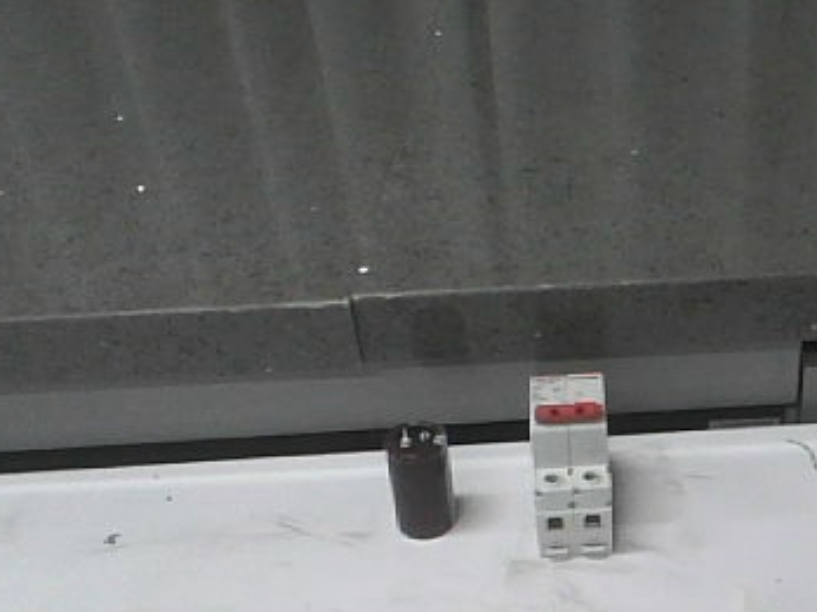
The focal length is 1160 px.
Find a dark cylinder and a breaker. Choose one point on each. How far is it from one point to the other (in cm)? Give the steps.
Dark cylinder: pixel (415, 446), depth ≈ 53.7 cm
Breaker: pixel (566, 403), depth ≈ 52.3 cm
Gap in the image plane ≈ 7.3 cm
Depth gap = 53.7 - 52.3 = 1.4 cm
Total distance = √(gap in the image plane² + depth gap²) = √(7.3² + 1.4²) = 7.4 cm
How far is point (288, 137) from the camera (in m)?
0.748
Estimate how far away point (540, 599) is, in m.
0.523
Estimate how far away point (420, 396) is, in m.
0.611
